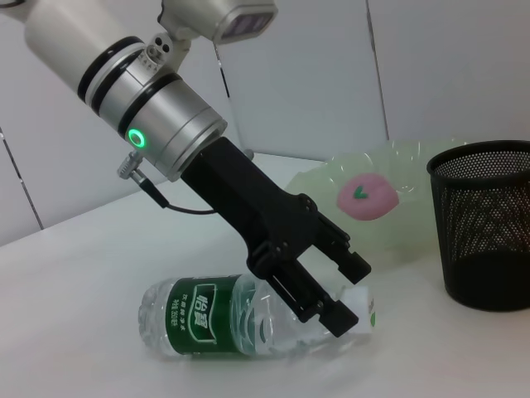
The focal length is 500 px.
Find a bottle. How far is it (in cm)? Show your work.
Pixel: (225, 314)
Endpoints: (235, 275), (236, 352)
Apparent span = √((236 − 235)² + (352 − 275)²) = 77 px
True span ≈ 5.5 cm
Distance = focal length × true span / apparent span = 500 × 5.5 / 77 = 35.7 cm
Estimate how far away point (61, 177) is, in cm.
85.5
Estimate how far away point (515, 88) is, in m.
0.52
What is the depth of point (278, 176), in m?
0.81
